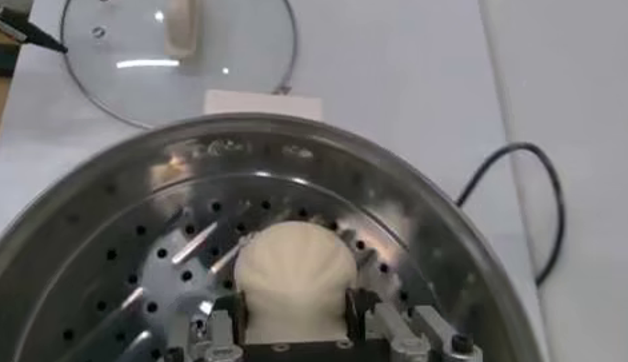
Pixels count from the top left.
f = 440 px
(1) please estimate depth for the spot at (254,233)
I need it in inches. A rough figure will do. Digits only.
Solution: 12
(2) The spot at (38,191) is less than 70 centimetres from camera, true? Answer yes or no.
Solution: Yes
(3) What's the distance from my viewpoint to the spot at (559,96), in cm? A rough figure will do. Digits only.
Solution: 52
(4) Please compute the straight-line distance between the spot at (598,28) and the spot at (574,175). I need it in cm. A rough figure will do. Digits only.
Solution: 15
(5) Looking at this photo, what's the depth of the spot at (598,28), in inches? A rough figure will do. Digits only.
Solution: 19
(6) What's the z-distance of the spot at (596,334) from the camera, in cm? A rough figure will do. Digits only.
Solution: 45
